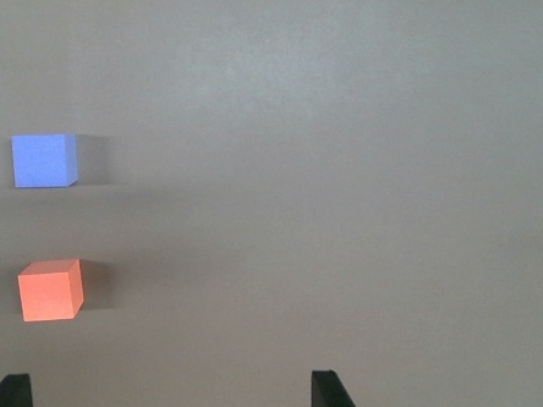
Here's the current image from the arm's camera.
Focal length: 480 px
**Cropping slivers off the image's lower edge, which object is lost sooner, the small light sky-blue matte cube at (44,158) or the orange block at (49,285)?**
the orange block

**Would nudging the small light sky-blue matte cube at (44,158) a little to the right in the camera's view make the gap between the small light sky-blue matte cube at (44,158) and the gripper smaller or larger?**
smaller

**After spinning the image half a turn, is the orange block at (49,285) on the right-hand side?**
yes

**Would pulling the small light sky-blue matte cube at (44,158) to the right bring it closer to the centre of the photo?**
yes

**Suppose the image is mirrored top-to-bottom; is the small light sky-blue matte cube at (44,158) then positioned higher in it than the orange block at (49,285)?**
no

